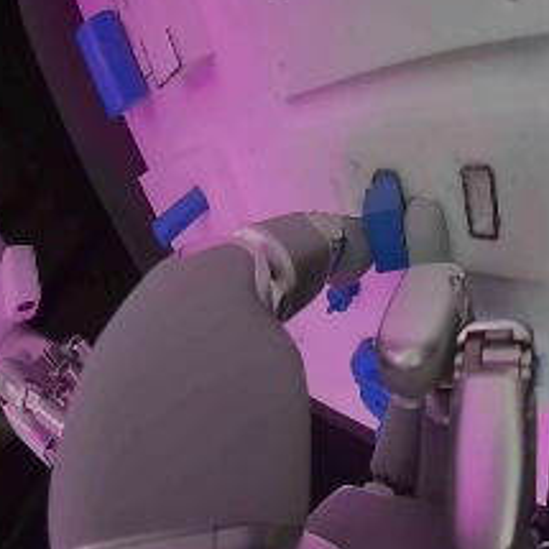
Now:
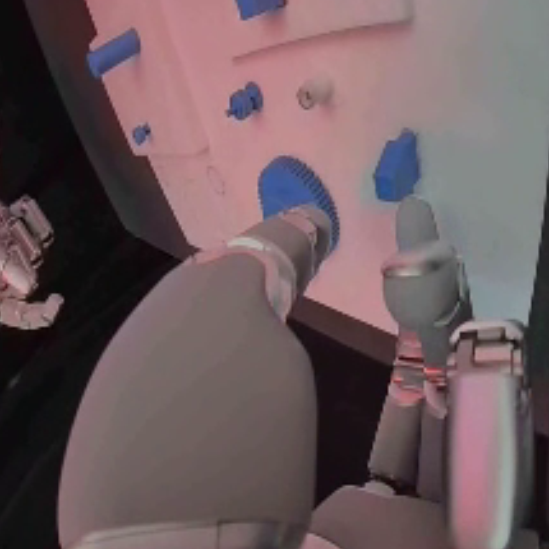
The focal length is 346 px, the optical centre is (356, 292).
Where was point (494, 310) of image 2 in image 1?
out of view
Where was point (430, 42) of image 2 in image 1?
out of view
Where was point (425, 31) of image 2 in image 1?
out of view
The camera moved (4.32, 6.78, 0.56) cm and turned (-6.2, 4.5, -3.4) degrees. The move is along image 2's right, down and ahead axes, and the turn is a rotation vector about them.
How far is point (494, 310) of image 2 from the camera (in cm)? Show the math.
Match in image 1: out of view, so can't triangulate
Depth by eye: about 17.1 cm
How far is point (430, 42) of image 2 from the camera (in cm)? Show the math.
Match in image 1: out of view, so can't triangulate
Depth by eye: about 11.5 cm
